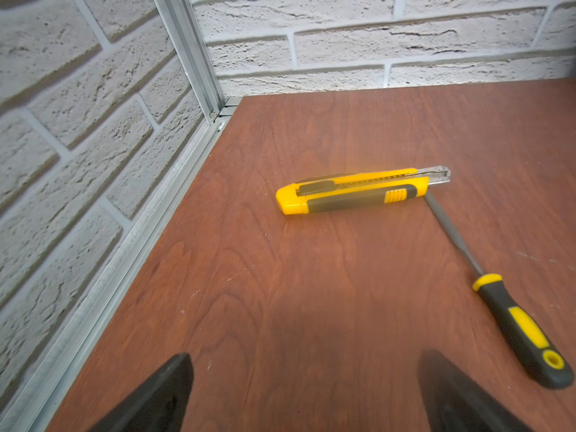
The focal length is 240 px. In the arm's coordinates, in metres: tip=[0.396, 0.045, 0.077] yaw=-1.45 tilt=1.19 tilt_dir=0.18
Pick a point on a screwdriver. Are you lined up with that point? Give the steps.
Screwdriver: pixel (509, 313)
Spot straight below the gripper: (324, 386)
Error right in the image ≈ 0.113 m
Error up in the image ≈ 0.030 m
Image right, in the arm's axes = (cos(yaw), sin(yaw)) = (cos(-1.45), sin(-1.45)) = (0.121, -0.993)
Image up, in the arm's axes = (-sin(yaw), cos(yaw)) = (0.993, 0.121)
Move = error right * image right + error up * image up = 0.113 * (0.121, -0.993) + 0.030 * (0.993, 0.121) = (0.043, -0.109) m
Target = tip + move = (0.396, 0.045) + (0.043, -0.109) = (0.439, -0.064) m
Length of the move = sqrt(0.043^2 + (-0.109)^2) = 0.117 m
Lined up (within 0.02 m)? 0.117 >= 0.02, so no
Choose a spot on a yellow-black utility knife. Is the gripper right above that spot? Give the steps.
Yellow-black utility knife: pixel (356, 190)
Spot straight below the gripper: (324, 386)
Error right in the image ≈ 0.037 m
Error up in the image ≈ 0.139 m
Image right, in the arm's axes = (cos(yaw), sin(yaw)) = (cos(-1.45), sin(-1.45)) = (0.121, -0.993)
Image up, in the arm's axes = (-sin(yaw), cos(yaw)) = (0.993, 0.121)
Move = error right * image right + error up * image up = 0.037 * (0.121, -0.993) + 0.139 * (0.993, 0.121) = (0.143, -0.020) m
Target = tip + move = (0.396, 0.045) + (0.143, -0.020) = (0.539, 0.025) m
Length of the move = sqrt(0.143^2 + (-0.020)^2) = 0.144 m
Lined up (within 0.02 m)? 0.144 >= 0.02, so no
